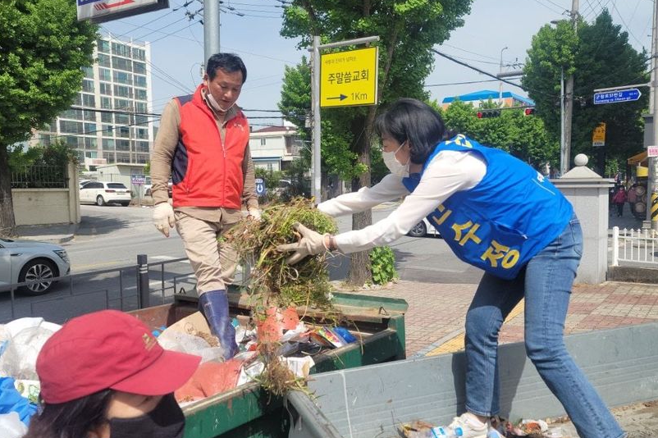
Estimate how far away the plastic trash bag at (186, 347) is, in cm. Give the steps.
Opposite edges: (157, 336), (223, 359)
True size ≈ 36.8 cm
Size in pixels = √((223 - 157)² + (359 - 336)²) = 70 px
Focal length ≈ 620 px
Distance from the camera = focal length · true size / size in pixels = 620 · 36.8 / 70 = 325.9 cm
